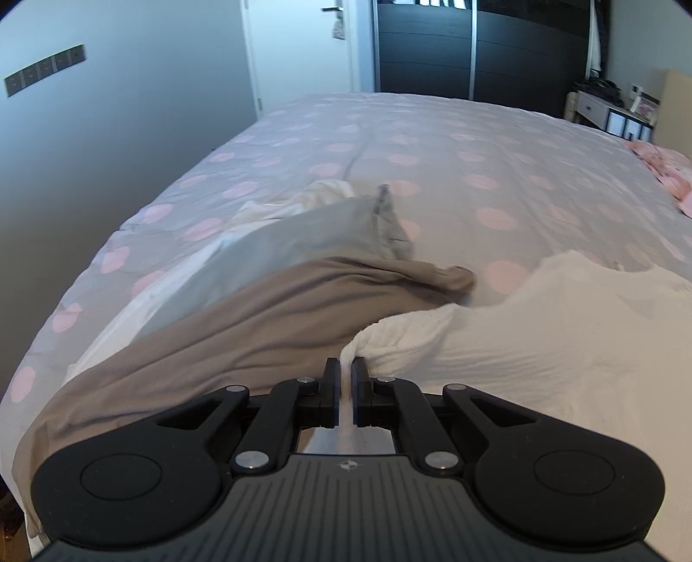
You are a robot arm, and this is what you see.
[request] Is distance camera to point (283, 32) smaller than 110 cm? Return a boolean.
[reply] False
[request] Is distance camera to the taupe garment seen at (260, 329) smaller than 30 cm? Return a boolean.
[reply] True
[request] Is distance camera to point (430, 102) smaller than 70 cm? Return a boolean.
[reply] False
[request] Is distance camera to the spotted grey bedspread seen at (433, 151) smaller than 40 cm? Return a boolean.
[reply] False
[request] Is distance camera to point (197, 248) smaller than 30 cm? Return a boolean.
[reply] False
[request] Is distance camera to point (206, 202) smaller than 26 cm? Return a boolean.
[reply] False
